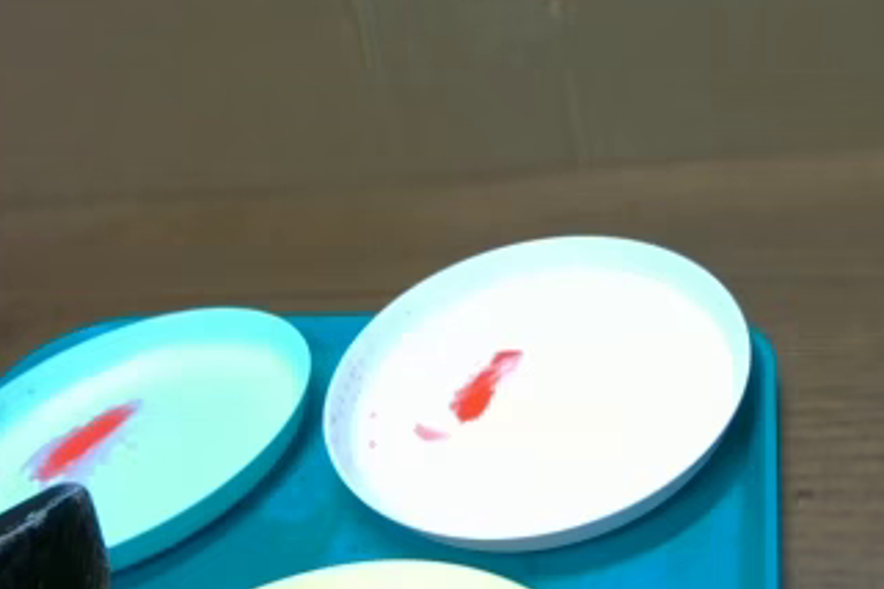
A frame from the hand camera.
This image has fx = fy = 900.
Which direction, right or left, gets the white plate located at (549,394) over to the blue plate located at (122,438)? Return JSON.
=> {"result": "left"}
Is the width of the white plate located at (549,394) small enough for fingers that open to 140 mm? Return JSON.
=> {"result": false}
